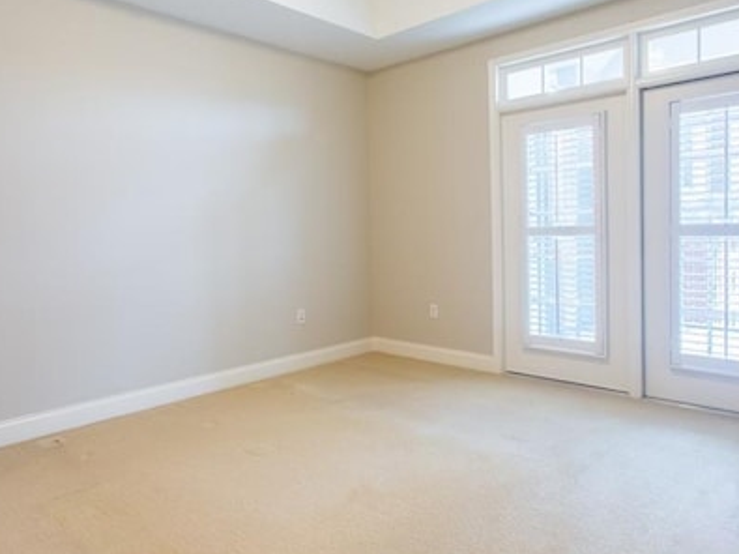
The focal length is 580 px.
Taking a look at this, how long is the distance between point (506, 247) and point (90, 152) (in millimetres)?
2978

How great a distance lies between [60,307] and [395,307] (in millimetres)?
2818

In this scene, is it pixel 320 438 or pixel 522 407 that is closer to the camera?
pixel 320 438

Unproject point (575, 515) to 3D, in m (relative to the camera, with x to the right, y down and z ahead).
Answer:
(0.78, 0.90, 2.35)

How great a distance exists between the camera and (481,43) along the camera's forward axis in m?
4.39

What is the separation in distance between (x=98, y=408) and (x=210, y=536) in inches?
63.7

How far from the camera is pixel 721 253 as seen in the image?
3518 mm

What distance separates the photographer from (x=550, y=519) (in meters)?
2.32

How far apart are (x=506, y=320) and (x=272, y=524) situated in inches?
108

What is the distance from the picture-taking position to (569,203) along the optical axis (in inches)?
162

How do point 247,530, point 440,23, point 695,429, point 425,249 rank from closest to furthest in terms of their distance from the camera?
point 247,530 < point 695,429 < point 440,23 < point 425,249

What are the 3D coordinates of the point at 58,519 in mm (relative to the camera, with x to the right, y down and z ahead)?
(-1222, 946, 2228)

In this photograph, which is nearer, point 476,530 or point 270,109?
point 476,530

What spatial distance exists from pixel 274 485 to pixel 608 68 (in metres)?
3.31

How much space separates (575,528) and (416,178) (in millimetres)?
3211

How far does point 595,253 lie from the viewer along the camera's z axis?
13.2 ft

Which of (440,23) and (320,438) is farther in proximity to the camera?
(440,23)

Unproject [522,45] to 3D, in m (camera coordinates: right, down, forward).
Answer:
(1.10, -1.68, 4.18)

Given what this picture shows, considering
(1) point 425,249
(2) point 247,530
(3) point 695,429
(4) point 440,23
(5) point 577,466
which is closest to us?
(2) point 247,530

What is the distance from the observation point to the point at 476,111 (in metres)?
4.48

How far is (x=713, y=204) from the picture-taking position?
3.51m

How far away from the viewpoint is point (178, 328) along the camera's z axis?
3797mm

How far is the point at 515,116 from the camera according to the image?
14.1 ft
